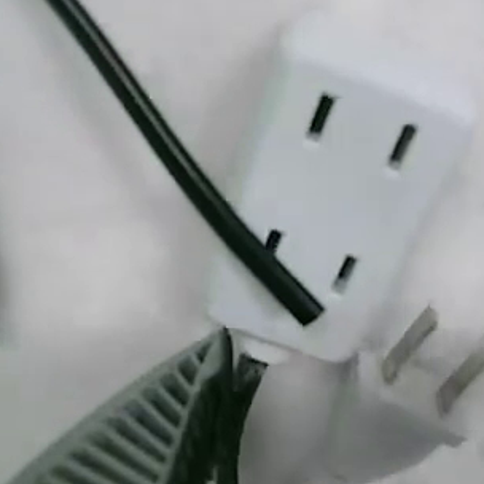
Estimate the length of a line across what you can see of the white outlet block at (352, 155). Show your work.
Real size ≈ 5.4 cm
Edge pixels: (289, 347), (388, 49)
Size in the image = √((388 − 289)² + (347 − 49)²) = 314 px
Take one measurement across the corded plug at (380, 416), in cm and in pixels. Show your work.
Real size ≈ 2.1 cm
Edge pixels: (336, 397), (446, 445)
Size in the image = √((446 − 336)² + (445 − 397)²) = 120 px
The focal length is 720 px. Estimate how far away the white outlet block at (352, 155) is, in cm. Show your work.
Distance = focal length × real size ÷ size in the image = 720 × 5.4 ÷ 314 = 12.4 cm
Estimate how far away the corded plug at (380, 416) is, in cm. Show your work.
Distance = focal length × real size ÷ size in the image = 720 × 2.1 ÷ 120 = 12.6 cm
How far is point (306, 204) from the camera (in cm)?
11.8
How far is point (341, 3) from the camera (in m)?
0.111
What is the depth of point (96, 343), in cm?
13.6
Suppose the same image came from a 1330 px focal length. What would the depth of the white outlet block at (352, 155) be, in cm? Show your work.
Distance = focal length × real size ÷ size in the image = 1330 × 5.4 ÷ 314 = 22.9 cm
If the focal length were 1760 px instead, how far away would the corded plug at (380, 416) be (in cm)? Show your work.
Distance = focal length × real size ÷ size in the image = 1760 × 2.1 ÷ 120 = 30.8 cm
